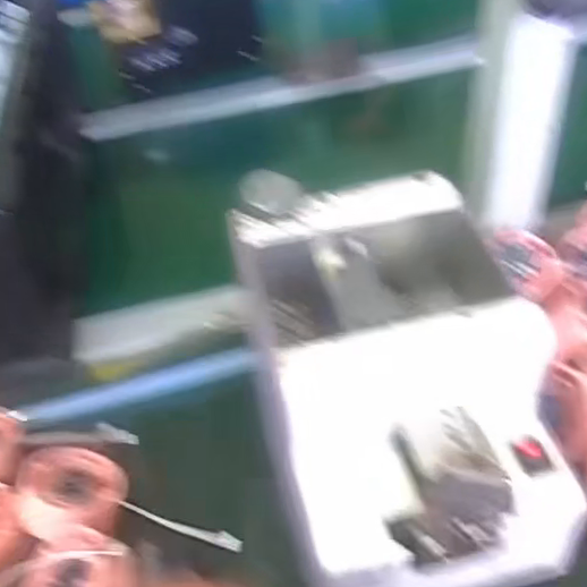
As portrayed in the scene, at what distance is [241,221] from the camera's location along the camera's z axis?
14.81 inches

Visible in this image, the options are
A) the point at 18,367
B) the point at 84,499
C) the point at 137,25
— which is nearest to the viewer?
the point at 84,499

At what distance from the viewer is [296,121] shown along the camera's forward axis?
123.4 cm

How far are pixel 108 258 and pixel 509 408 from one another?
0.60 meters

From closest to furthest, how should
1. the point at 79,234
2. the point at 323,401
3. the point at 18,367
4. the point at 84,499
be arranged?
the point at 323,401, the point at 84,499, the point at 18,367, the point at 79,234

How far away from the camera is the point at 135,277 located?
889mm

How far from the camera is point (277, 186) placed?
0.38 metres

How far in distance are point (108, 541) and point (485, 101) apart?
0.36 m

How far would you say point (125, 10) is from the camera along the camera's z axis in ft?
2.66

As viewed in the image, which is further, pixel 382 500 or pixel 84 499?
pixel 84 499

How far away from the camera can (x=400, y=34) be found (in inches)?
47.04

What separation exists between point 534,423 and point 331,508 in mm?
105

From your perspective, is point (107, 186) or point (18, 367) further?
point (107, 186)

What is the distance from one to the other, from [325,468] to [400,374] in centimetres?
5.4

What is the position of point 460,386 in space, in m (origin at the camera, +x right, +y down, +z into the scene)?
(0.077, 0.043, 0.333)

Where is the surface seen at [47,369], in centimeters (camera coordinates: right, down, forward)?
(-17.4, 5.4, 49.6)

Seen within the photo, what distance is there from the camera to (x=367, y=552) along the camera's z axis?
312 mm

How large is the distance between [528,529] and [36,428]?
29.7 cm

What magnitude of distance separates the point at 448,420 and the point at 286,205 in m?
0.14

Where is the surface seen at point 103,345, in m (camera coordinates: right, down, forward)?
(-0.138, 0.037, 0.509)

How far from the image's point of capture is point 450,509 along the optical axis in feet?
1.02

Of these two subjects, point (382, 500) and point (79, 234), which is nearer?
point (382, 500)

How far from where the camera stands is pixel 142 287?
90.7 cm
